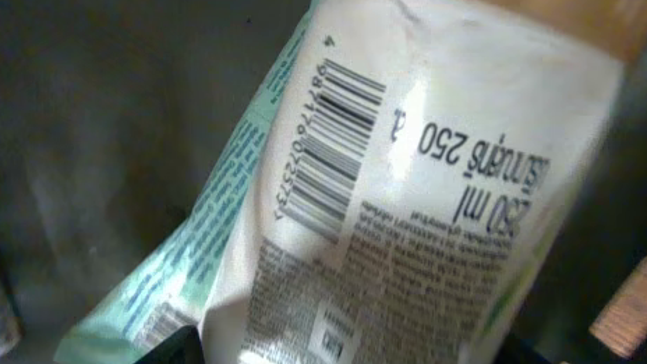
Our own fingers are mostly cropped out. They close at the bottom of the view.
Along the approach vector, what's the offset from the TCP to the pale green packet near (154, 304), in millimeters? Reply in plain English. Something like 20 mm.
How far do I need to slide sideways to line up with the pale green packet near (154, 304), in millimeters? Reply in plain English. 48 mm left, roughly.
